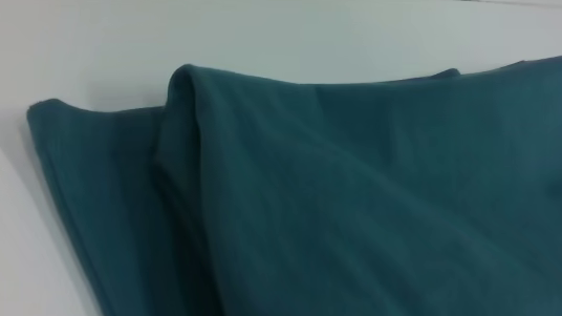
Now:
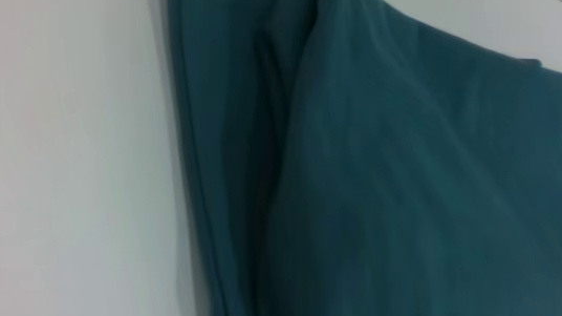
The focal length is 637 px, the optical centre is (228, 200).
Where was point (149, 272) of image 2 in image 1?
out of view
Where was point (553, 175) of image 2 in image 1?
[512, 178]
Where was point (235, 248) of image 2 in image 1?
out of view
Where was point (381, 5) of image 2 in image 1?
[267, 88]
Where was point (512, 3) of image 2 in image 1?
[406, 25]
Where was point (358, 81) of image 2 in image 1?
[265, 178]
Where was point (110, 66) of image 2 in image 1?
[3, 266]
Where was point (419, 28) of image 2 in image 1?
[318, 91]
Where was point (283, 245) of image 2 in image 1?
out of view
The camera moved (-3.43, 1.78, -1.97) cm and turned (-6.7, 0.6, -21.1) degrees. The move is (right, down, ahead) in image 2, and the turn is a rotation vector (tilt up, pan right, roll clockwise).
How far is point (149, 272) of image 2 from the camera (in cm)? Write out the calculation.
Match in image 1: out of view, so can't triangulate
Depth ≈ 22.0 cm
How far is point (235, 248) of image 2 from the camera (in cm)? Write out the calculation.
Match in image 1: out of view, so can't triangulate
Depth ≈ 23.0 cm
